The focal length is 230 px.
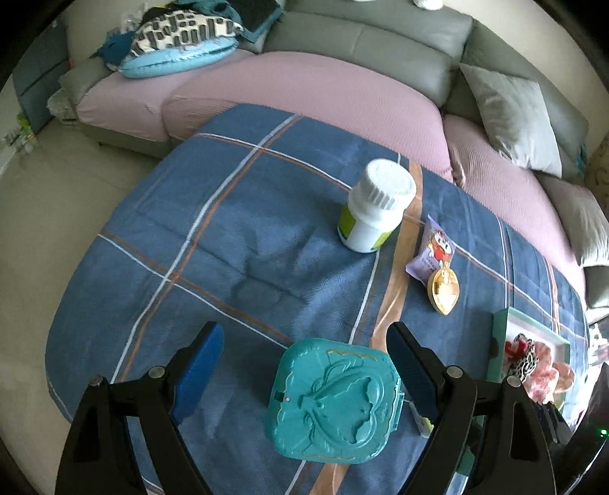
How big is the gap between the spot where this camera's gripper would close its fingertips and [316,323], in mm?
92

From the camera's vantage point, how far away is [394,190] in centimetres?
18.0

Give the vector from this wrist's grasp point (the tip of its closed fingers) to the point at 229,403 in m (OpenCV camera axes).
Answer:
(-0.065, 0.091, 0.042)

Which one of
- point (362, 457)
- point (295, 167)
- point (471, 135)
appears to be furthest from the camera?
point (471, 135)

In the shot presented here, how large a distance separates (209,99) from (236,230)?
17.04 inches

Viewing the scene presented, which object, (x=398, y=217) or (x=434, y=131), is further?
(x=434, y=131)

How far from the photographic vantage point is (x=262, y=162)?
11.31 inches

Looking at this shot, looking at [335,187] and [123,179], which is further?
[123,179]

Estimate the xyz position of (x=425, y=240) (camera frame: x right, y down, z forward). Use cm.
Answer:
(14.7, -2.6, 25.3)

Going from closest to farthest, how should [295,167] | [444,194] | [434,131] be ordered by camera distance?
[295,167]
[444,194]
[434,131]

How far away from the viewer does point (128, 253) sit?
210mm

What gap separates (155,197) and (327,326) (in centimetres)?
25.7

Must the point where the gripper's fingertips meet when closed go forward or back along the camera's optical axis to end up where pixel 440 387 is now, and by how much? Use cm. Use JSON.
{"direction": "back", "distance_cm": 6.8}

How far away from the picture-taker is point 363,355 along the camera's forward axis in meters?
0.134

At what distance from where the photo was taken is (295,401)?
0.387 feet

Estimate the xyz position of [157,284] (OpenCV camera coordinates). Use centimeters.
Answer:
(-14.9, 2.3, 20.6)

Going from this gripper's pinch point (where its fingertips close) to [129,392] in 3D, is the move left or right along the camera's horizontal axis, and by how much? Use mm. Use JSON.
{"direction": "left", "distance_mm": 61}

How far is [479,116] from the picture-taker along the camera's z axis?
0.555 m

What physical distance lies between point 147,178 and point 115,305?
18.1 centimetres

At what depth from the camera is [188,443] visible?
146mm

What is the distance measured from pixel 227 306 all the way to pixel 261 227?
0.092 metres

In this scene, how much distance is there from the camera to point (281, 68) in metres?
0.502

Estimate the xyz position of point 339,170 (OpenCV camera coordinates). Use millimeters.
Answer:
(50, -127, 307)

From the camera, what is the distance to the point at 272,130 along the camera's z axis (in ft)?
1.076

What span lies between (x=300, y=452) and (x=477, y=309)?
0.911 feet

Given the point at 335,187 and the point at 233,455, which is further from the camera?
the point at 335,187

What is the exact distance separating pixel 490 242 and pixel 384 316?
254mm
